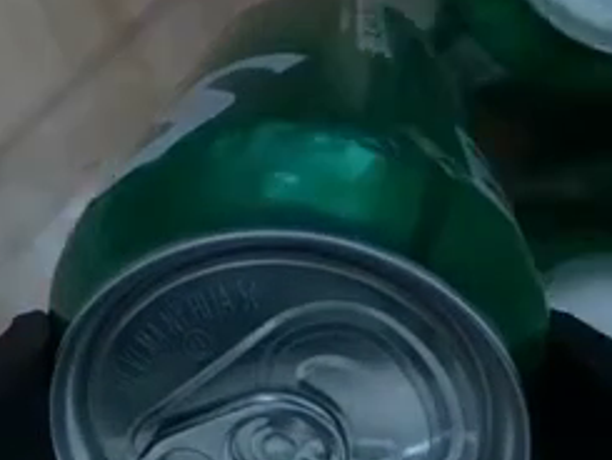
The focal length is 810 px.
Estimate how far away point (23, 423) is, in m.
0.082
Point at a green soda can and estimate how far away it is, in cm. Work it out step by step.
Position in the image: (298, 293)
Edge pixels: (53, 305), (545, 305)
Size in the image = 545 - 53 = 492 px
True size ≈ 5.8 cm
Depth = focal length * true size / size in the image = 810 * 5.8 / 492 = 9.5 cm
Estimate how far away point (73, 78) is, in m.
0.280
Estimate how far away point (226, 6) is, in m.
0.279
